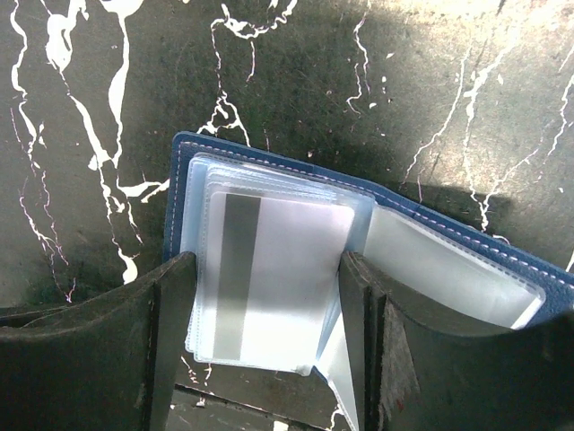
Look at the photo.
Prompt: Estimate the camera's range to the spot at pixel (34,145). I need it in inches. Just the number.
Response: 6.4

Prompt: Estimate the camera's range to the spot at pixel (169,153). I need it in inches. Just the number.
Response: 5.9

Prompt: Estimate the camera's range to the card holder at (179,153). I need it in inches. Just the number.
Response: 5.7

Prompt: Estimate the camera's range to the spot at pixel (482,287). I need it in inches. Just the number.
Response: 4.6

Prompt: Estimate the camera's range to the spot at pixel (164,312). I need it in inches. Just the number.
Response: 4.0

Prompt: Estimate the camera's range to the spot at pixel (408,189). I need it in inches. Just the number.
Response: 5.4

